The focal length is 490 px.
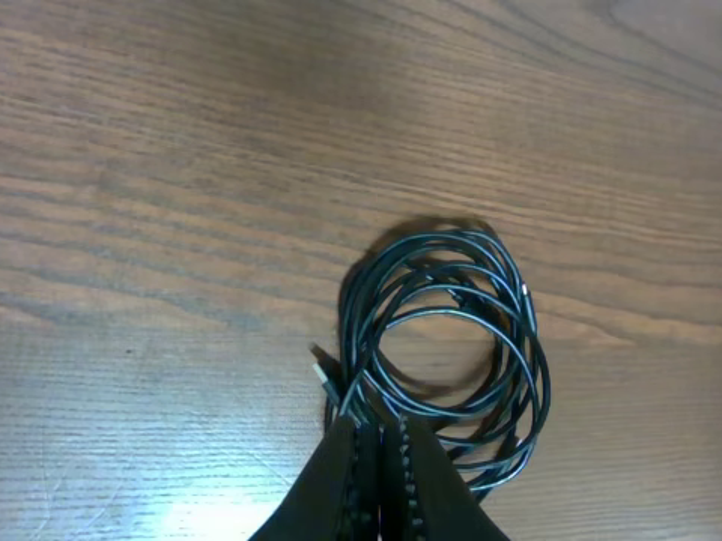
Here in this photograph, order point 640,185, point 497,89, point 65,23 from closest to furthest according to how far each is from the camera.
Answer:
point 65,23, point 497,89, point 640,185

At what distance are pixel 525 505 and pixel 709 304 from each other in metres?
0.219

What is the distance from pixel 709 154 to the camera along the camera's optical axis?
0.378m

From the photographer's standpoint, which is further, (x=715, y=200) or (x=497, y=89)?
(x=715, y=200)

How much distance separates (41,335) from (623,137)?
0.391m

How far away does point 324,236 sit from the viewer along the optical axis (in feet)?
0.941

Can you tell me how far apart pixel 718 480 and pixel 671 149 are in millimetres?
268

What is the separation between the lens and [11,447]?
0.241 meters

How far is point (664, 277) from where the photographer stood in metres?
0.363

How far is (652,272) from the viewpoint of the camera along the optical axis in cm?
35.9

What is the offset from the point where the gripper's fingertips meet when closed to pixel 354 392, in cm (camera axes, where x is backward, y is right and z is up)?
(-17.8, -0.7, -3.5)

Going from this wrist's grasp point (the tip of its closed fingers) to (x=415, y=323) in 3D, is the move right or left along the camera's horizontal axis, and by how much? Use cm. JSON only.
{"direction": "right", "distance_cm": 3.1}

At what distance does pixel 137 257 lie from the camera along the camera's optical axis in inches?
10.16

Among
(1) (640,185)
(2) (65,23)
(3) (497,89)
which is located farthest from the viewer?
(1) (640,185)

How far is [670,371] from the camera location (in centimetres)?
36.4

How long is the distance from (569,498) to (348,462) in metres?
0.329

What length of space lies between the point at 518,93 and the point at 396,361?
197mm

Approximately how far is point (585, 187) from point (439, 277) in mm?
136

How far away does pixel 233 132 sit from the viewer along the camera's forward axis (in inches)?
10.74

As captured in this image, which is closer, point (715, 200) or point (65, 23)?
point (65, 23)

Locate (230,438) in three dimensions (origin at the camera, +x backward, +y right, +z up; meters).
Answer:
(-0.271, -0.071, -0.092)

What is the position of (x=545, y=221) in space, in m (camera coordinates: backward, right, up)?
(-0.332, 0.127, 0.034)

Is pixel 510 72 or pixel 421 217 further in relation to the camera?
pixel 510 72

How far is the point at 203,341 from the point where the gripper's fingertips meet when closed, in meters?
0.193

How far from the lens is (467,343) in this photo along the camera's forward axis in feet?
1.027

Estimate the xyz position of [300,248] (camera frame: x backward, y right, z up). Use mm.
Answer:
(-283, -34, 13)

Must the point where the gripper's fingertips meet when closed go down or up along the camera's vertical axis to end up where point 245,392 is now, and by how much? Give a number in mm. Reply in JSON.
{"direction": "down", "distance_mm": 34}
